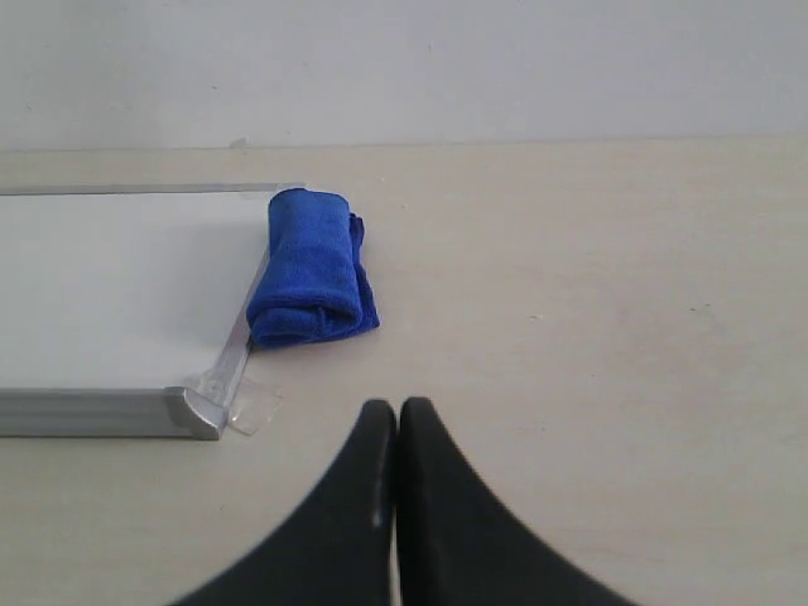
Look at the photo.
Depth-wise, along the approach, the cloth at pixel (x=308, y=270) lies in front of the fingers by 27.5 cm.
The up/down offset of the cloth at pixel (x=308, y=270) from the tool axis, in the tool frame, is 6.3 cm down.
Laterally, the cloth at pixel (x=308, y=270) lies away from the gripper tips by 5.7 cm left.
